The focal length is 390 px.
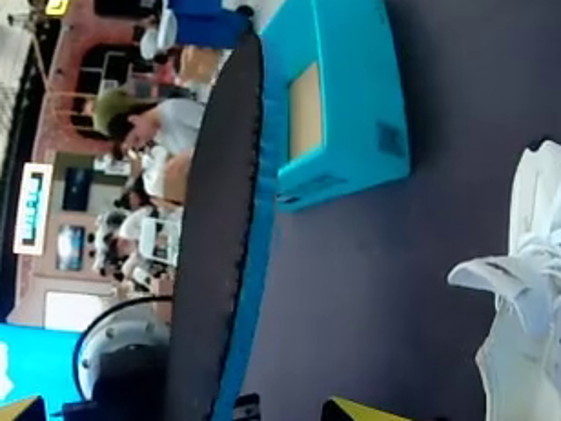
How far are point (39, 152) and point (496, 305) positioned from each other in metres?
7.027

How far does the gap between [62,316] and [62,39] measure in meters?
4.999

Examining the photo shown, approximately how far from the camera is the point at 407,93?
51.3 centimetres

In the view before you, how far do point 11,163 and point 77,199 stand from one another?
141.8 cm

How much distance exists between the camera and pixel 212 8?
10.572 feet

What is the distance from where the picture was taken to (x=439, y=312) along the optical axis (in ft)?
1.375

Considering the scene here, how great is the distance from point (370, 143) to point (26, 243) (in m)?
6.572

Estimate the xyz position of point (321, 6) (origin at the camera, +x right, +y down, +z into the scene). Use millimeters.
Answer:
(72, -283, 482)

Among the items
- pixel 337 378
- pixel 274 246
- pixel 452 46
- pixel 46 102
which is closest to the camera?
pixel 452 46

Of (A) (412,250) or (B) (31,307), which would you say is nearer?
(A) (412,250)

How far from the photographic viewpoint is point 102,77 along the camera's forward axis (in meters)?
6.124

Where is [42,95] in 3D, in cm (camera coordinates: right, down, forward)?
(-410.7, -224.9, 576.1)

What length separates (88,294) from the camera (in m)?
5.557

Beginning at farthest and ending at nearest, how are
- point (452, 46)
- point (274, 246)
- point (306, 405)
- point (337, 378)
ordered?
point (274, 246), point (306, 405), point (337, 378), point (452, 46)

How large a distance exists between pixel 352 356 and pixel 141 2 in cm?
664.3

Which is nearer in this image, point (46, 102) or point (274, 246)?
point (274, 246)

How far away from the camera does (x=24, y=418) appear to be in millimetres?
70

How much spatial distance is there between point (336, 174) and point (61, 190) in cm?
645.6

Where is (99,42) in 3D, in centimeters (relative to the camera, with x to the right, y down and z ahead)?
(-308.2, -320.5, 600.8)

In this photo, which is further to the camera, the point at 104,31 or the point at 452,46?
the point at 104,31

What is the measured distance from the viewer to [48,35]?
5.644 m

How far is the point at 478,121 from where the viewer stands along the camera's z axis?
0.396m

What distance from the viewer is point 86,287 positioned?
5601 mm
